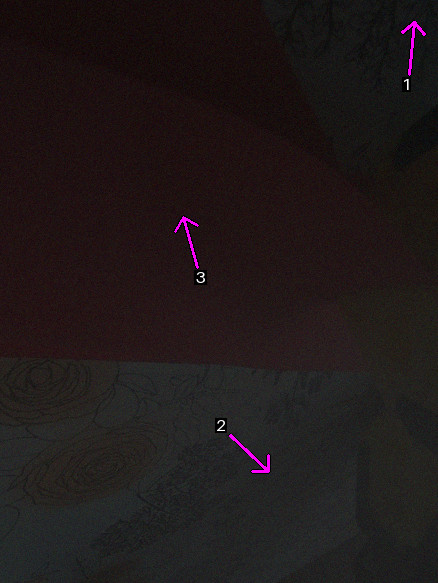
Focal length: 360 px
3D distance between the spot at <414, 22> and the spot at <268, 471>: 16.6 cm.
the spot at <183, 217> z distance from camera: 5.4 cm.
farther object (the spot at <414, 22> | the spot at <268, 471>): The spot at <268, 471>.
